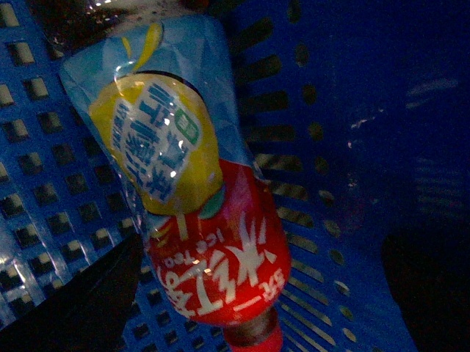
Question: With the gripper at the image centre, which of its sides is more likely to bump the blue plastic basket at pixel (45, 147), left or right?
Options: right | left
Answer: left

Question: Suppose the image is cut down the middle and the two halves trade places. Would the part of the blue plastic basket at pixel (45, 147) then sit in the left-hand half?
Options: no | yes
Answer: no

